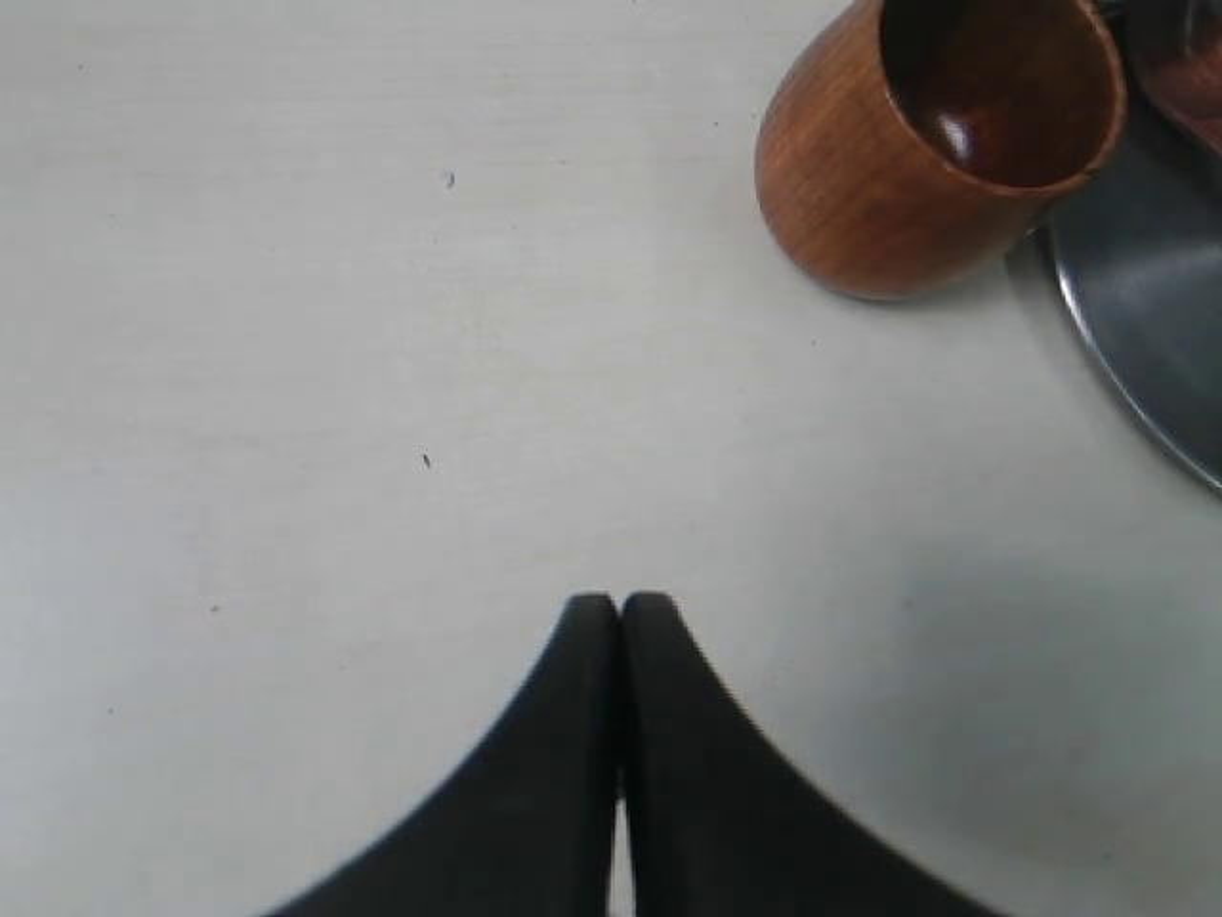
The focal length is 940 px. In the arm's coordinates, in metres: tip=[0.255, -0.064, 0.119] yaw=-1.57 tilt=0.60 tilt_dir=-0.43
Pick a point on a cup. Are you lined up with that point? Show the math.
Cup: at (875, 134)
Spot straight below the gripper: (479, 627)
Error right in the picture ~ 0.077 m
Error up in the picture ~ 0.111 m
Picture right, in the arm's axes = (cos(yaw), sin(yaw)) = (cos(-1.57), sin(-1.57)) = (0.001, -1.000)
Picture up, in the arm's axes = (-sin(yaw), cos(yaw)) = (1.000, 0.001)
Move = error right * picture right + error up * picture up = 0.077 * (0.001, -1.000) + 0.111 * (1.000, 0.001) = (0.111, -0.077) m
New position = tip + move = (0.255, -0.064) + (0.111, -0.077) = (0.366, -0.141) m
Length of the move = sqrt(0.111**2 + (-0.077)**2) = 0.135 m
Lined up (within 0.02 m)? 0.135 >= 0.02, so no
